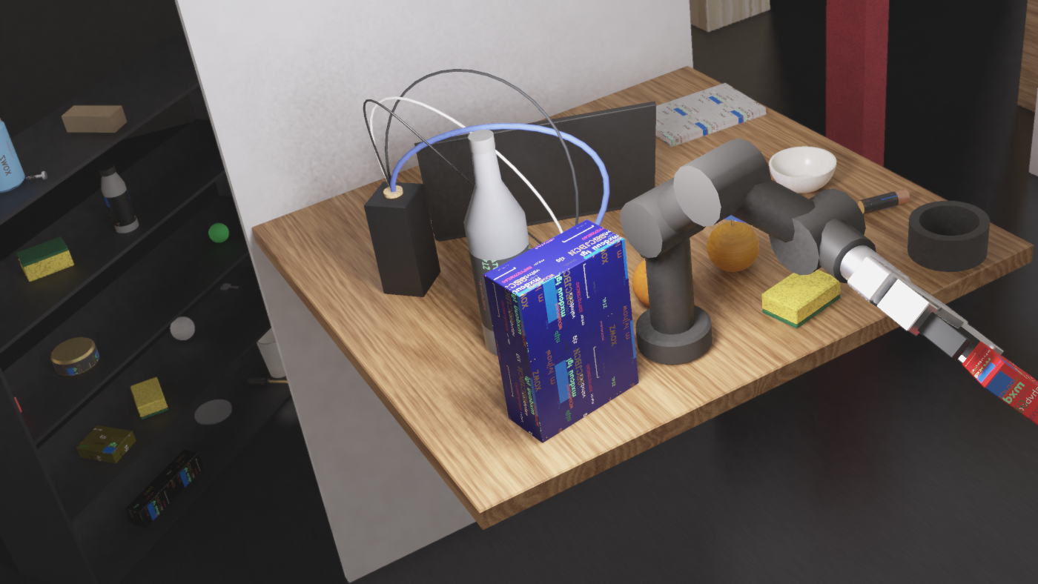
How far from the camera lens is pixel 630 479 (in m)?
2.576

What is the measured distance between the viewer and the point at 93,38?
4.072 metres

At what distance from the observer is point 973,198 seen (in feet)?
10.761

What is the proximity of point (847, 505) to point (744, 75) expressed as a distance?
1.957m

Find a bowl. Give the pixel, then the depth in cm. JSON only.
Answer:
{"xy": [803, 168], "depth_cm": 190.4}

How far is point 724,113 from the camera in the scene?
2.082 metres

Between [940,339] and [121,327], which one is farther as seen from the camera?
[121,327]

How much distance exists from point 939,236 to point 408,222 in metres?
0.695

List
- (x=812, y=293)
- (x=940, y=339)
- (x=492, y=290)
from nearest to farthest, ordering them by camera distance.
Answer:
(x=940, y=339)
(x=492, y=290)
(x=812, y=293)

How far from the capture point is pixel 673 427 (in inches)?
58.83

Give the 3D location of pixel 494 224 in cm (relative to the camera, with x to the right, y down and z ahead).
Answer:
(-2.9, -8.1, 152.0)

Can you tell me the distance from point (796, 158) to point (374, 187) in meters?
0.670

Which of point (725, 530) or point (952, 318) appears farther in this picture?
point (725, 530)

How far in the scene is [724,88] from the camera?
7.084ft

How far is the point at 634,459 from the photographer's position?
262.6 cm

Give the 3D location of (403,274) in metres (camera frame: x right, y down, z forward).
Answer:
(-0.160, -0.024, 1.754)

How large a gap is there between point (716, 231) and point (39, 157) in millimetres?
1306

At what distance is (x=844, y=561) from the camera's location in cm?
232.3
